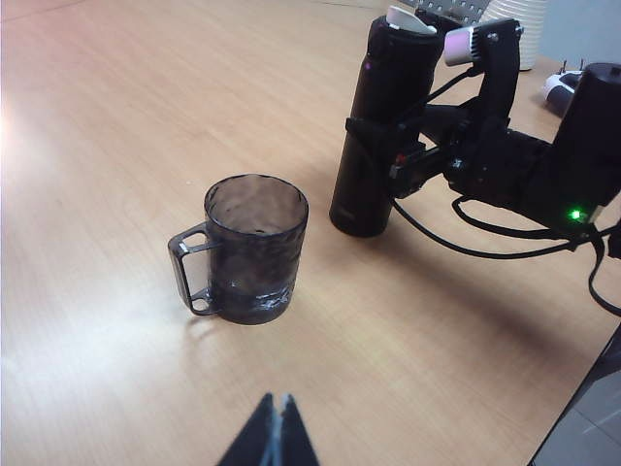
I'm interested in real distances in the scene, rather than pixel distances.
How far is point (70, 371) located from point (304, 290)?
18.6 cm

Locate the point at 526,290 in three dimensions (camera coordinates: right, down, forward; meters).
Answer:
(0.206, 0.056, 0.439)

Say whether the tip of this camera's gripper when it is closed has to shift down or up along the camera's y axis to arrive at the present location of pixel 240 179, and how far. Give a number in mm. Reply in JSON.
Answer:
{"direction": "up", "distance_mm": 81}

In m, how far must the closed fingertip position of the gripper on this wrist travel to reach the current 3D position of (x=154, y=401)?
0.239

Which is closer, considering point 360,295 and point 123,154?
point 360,295

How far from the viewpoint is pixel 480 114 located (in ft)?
1.095

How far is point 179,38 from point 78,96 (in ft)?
0.979

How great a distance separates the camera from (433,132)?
1.204 ft

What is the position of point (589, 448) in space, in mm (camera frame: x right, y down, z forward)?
(741, 586, 1204)

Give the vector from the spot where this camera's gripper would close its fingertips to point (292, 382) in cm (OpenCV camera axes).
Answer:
(-1.0, 7.1, 22.9)

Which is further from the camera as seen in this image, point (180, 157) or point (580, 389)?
point (180, 157)

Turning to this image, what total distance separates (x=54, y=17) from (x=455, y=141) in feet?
2.680

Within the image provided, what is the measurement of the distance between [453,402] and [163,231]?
29.7 centimetres

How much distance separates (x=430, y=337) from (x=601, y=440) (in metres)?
1.212

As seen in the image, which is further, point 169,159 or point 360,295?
point 169,159

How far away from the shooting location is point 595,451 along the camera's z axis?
3.933ft

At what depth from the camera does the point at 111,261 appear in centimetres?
38.6

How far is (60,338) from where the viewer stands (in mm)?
323

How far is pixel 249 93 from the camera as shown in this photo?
2.283 feet

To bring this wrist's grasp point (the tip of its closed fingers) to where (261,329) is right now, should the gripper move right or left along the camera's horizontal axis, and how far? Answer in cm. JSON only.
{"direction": "left", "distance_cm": 3.7}

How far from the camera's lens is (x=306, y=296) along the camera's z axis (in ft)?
1.275

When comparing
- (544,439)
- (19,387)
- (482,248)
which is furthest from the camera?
(482,248)

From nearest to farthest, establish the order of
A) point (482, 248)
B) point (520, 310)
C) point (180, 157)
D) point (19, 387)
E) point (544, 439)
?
1. point (19, 387)
2. point (544, 439)
3. point (520, 310)
4. point (482, 248)
5. point (180, 157)

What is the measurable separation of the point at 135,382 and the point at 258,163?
30.9cm

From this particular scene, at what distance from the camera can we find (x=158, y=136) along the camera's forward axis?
1.826ft

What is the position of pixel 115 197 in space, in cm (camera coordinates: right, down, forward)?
(-20.8, -3.8, 45.4)

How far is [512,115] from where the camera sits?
2.607 feet
